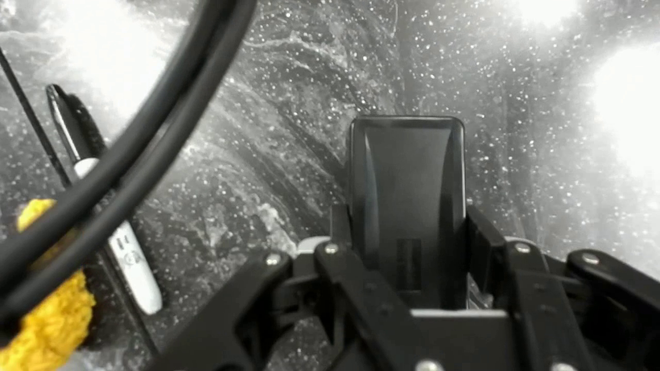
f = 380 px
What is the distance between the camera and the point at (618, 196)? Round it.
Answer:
18 centimetres
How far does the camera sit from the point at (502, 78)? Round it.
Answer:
19 centimetres
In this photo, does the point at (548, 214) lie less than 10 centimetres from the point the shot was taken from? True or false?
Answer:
false
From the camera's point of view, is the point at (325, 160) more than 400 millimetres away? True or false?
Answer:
false
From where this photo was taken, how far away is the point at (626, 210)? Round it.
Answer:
18 centimetres
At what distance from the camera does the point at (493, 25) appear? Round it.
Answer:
19 centimetres
